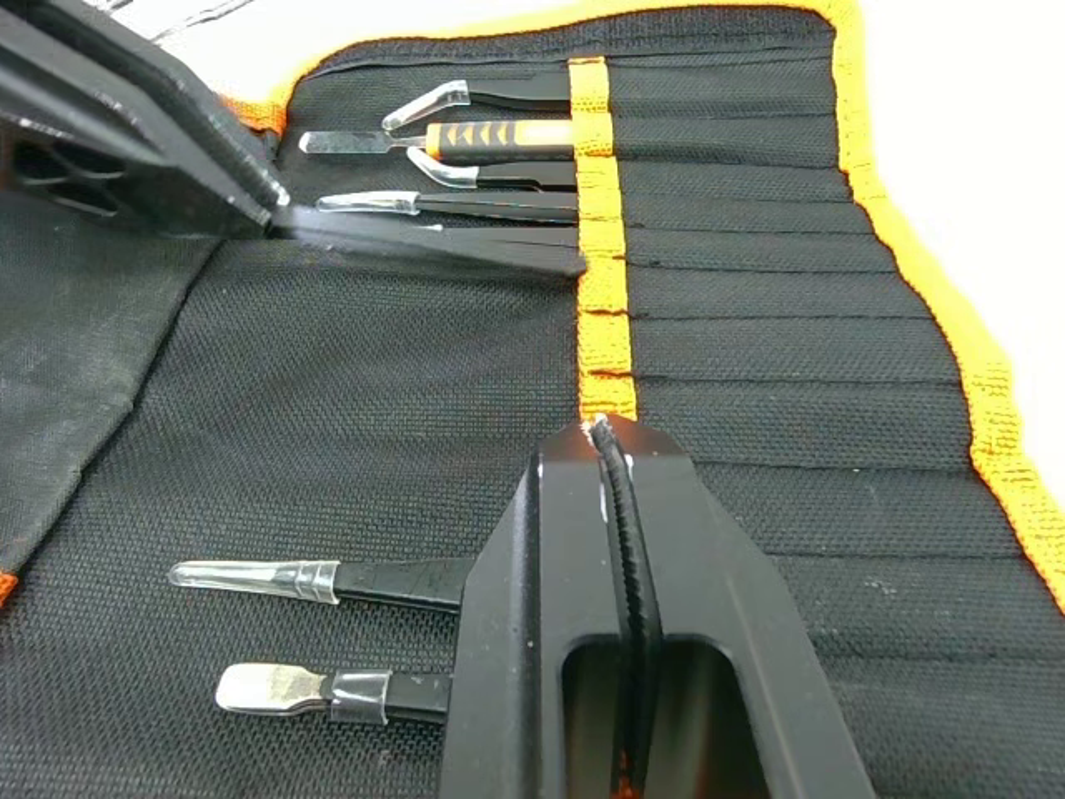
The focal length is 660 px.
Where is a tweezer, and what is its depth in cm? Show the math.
Position in the image: (544, 92)
Opposite edges: (398, 108), (568, 88)
Apparent size = sqrt((568 - 398)**2 + (108 - 88)**2) = 171 px
Actual size ~ 4.8 cm
Distance = focal length * actual size / apparent size = 660 * 4.8 / 171 = 18.5 cm
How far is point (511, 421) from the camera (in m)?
0.12
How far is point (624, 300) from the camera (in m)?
0.13
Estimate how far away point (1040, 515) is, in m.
0.10
